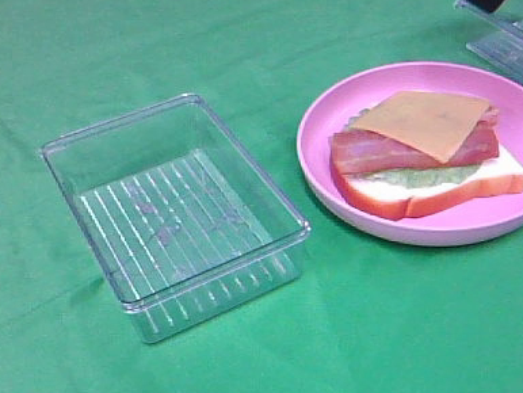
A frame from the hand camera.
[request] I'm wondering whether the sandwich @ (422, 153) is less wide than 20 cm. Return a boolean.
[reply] True
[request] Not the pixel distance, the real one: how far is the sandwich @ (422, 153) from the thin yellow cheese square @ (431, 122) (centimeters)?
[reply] Looks like 4.0 cm.
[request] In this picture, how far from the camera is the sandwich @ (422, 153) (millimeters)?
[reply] I'd estimate 509 mm.
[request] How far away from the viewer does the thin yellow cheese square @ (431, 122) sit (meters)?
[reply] About 0.534 m.
